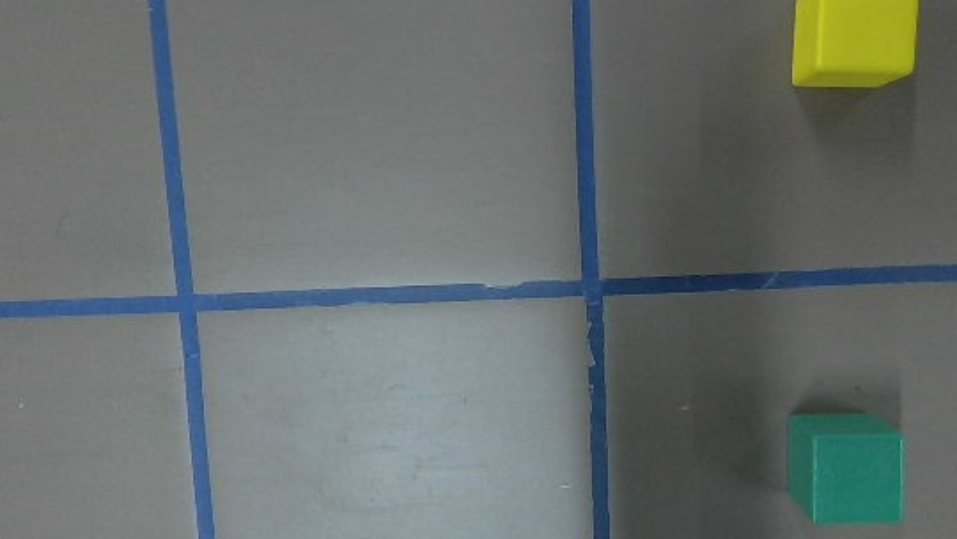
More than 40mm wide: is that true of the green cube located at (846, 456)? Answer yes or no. yes
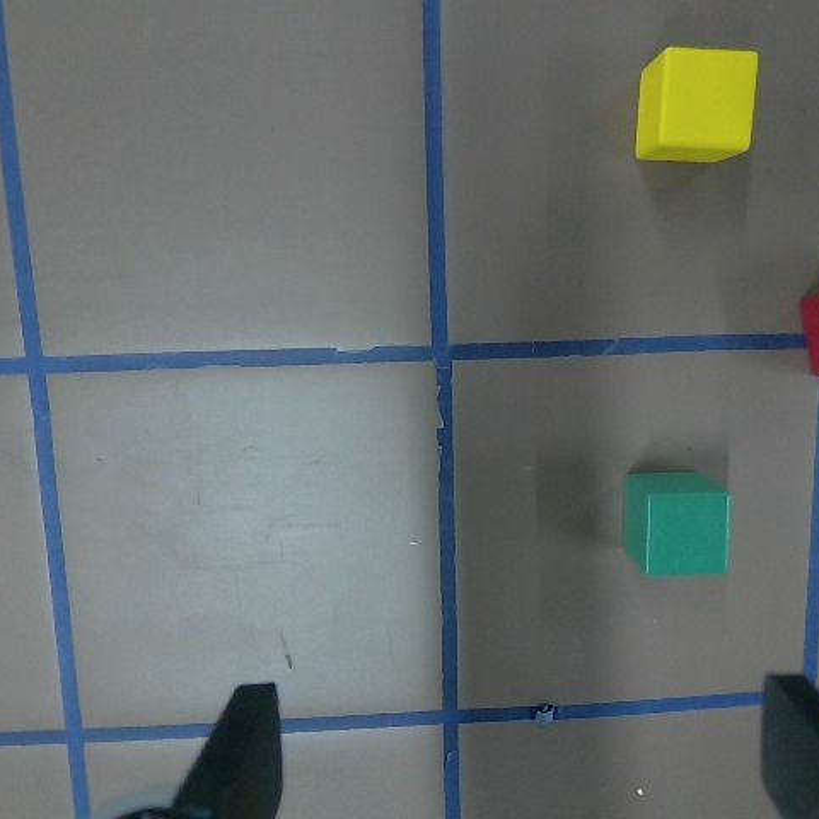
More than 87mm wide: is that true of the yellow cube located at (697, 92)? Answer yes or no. no
